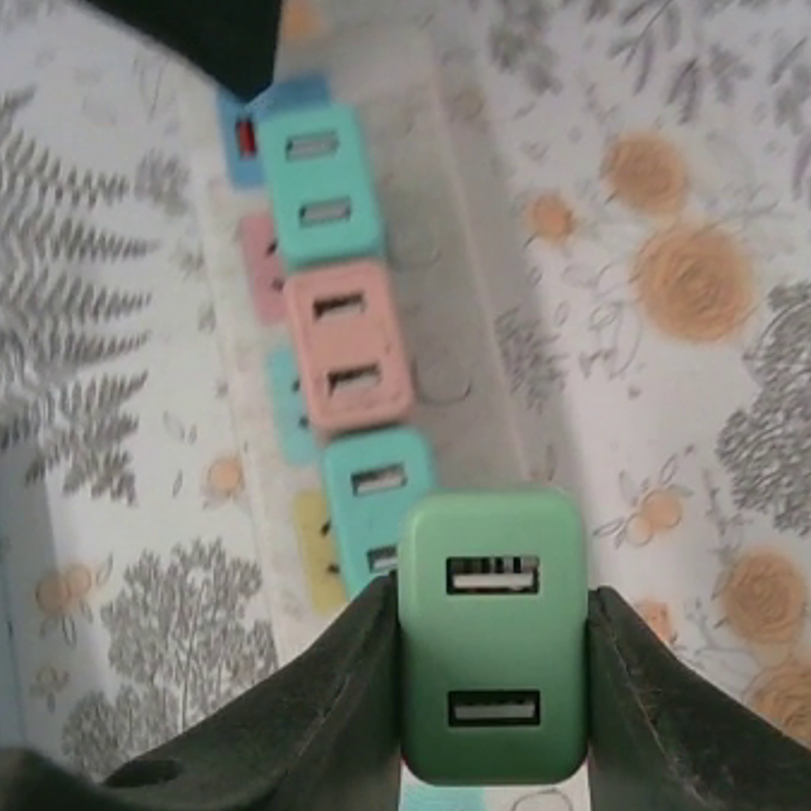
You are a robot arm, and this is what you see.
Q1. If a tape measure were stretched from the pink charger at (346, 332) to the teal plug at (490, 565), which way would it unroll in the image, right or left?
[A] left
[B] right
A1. B

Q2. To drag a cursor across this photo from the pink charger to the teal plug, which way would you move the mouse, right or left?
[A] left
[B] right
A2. B

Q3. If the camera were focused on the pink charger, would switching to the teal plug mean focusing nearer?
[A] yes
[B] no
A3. A

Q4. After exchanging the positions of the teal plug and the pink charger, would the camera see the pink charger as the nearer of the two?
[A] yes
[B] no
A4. A

